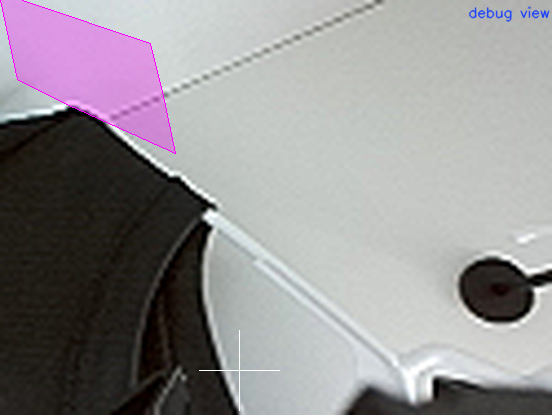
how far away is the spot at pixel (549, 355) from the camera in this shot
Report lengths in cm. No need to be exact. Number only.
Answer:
27
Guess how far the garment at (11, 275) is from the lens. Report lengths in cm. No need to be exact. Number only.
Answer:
20
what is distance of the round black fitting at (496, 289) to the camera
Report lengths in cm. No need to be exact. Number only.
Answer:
27
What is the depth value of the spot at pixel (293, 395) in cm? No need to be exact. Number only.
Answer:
25
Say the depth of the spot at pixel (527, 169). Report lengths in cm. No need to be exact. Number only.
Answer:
30
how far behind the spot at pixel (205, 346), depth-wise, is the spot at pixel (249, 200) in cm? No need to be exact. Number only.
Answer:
10
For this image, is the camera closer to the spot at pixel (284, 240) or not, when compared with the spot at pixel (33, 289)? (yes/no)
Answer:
no
